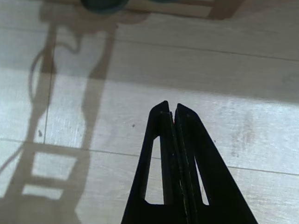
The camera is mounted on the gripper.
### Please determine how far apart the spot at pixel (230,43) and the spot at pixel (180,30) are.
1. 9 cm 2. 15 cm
1

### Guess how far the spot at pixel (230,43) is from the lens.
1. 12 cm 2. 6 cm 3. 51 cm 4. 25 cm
3

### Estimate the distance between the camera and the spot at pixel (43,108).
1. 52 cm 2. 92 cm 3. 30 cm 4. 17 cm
1

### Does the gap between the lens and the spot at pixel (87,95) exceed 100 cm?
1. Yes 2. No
2

